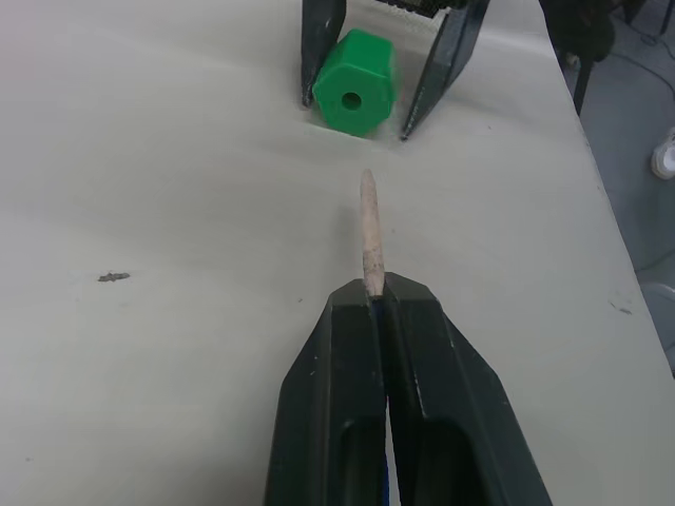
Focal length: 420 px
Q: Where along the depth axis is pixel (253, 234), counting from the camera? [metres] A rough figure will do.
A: Depth: 0.13 metres.
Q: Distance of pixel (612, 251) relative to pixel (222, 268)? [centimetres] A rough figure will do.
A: It's about 14 centimetres.
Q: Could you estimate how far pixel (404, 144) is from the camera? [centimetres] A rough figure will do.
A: It's about 18 centimetres away.
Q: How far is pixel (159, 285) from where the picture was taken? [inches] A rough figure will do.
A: It's about 4 inches away.
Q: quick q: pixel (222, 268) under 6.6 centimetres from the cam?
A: no
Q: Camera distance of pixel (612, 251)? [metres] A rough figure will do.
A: 0.15 metres or so.
